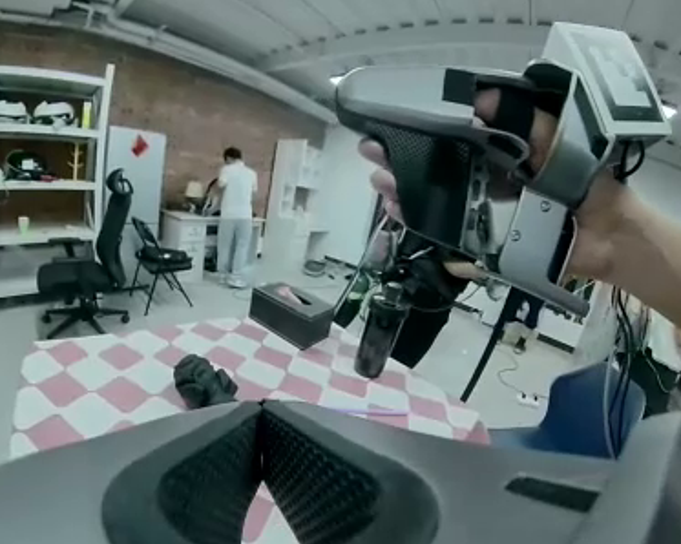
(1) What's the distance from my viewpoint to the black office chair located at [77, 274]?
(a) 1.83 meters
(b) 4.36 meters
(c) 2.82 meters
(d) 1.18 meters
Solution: (d) 1.18 meters
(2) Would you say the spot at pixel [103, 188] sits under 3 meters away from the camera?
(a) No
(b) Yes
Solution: (b) Yes
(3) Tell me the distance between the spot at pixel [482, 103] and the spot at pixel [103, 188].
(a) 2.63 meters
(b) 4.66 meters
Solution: (a) 2.63 meters
